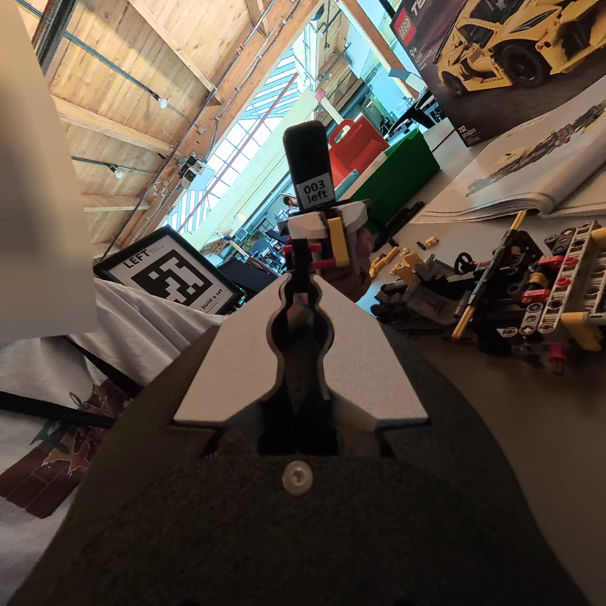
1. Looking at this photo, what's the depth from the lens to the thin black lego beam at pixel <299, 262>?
Approx. 143 mm
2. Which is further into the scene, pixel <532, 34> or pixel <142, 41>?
Pixel <142, 41>
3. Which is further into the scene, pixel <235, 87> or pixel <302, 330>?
Pixel <235, 87>
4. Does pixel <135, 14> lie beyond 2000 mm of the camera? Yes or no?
Yes
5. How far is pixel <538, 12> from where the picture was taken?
Approx. 285 mm
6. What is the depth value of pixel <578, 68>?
Approx. 294 mm
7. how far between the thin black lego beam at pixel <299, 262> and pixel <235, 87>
Approx. 5620 mm
